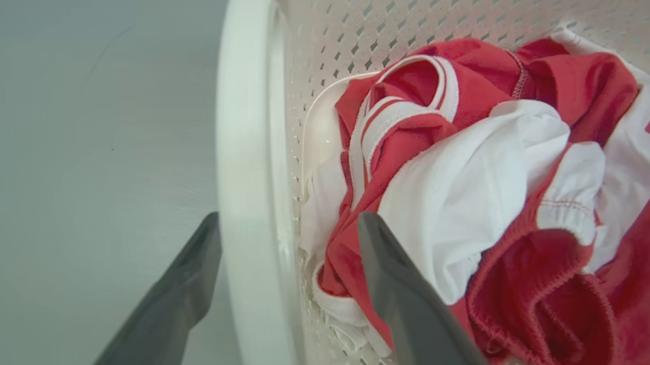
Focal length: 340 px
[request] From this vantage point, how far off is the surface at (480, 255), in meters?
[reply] Close to 0.160 meters.
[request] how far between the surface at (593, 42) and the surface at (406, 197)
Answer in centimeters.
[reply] ~17.2 centimeters
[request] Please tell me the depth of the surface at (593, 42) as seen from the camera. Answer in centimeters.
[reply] It's roughly 22.0 centimeters from the lens.
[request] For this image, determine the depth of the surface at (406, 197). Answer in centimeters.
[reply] Around 15.2 centimeters.
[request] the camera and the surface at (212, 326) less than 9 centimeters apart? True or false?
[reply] False
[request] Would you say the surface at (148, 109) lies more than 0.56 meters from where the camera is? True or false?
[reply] False
